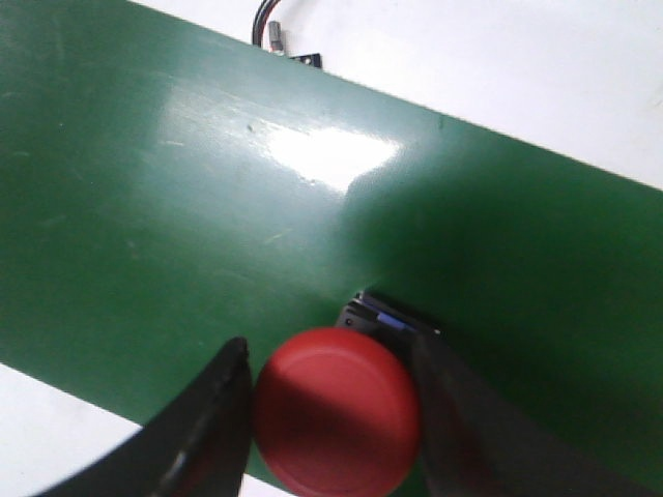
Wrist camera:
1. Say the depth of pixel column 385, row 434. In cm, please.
The camera is 10.3 cm from pixel column 385, row 434.
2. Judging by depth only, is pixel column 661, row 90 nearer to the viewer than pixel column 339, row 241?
nope
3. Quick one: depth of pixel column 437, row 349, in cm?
Roughly 10.3 cm.
